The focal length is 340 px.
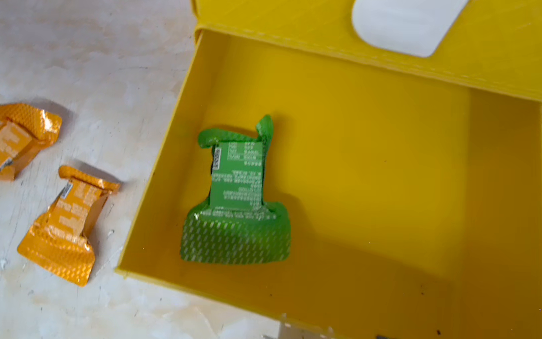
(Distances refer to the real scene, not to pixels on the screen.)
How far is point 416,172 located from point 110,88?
291 mm

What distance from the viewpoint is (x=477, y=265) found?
0.668ft

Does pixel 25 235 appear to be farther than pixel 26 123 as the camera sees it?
No

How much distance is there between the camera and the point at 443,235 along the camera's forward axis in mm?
222

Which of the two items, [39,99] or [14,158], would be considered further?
[39,99]

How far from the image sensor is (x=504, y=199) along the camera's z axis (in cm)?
19.6

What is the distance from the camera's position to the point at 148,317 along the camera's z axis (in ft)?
0.85

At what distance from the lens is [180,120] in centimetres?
18.2

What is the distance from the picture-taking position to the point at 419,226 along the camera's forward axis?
8.79 inches

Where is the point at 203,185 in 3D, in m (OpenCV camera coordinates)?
(-0.046, 0.009, 0.218)

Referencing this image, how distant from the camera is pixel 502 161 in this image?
20.5 cm

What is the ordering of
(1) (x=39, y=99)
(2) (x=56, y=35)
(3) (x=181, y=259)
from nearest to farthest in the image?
(3) (x=181, y=259) → (1) (x=39, y=99) → (2) (x=56, y=35)

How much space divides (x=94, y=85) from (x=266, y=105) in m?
0.21

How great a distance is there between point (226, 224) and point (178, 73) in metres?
0.21

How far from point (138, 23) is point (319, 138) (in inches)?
10.30

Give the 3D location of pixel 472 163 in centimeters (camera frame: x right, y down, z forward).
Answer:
(12.5, -0.4, 23.0)

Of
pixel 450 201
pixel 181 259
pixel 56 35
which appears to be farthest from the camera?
pixel 56 35

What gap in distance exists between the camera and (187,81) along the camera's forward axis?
17.9cm

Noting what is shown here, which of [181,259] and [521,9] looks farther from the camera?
[181,259]

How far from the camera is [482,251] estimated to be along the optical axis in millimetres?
203

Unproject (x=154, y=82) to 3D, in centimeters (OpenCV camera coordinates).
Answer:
(-12.3, -8.5, 33.9)

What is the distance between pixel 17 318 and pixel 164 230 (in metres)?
0.17

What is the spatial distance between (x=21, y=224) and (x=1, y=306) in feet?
0.21
